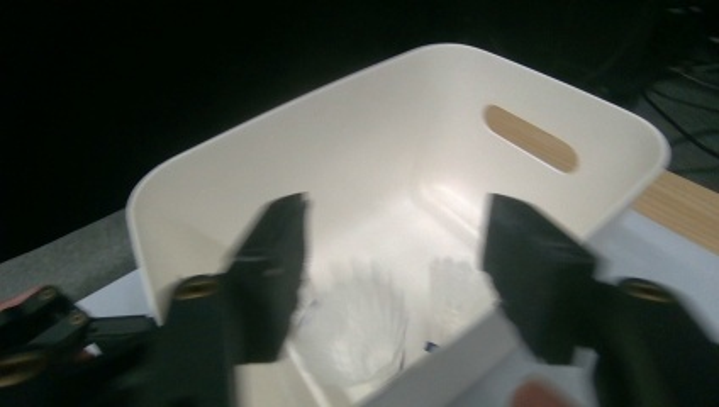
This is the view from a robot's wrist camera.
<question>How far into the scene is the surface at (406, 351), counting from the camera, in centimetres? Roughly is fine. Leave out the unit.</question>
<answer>27</answer>
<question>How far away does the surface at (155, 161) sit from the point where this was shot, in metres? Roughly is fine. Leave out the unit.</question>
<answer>1.13</answer>
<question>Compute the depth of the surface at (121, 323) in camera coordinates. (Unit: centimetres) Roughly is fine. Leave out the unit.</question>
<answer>19</answer>
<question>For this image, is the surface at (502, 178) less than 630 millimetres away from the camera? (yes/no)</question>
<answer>Yes</answer>
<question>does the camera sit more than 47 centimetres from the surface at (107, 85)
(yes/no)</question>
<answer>Yes</answer>
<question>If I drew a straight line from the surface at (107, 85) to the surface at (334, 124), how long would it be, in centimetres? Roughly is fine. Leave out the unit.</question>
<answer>94</answer>
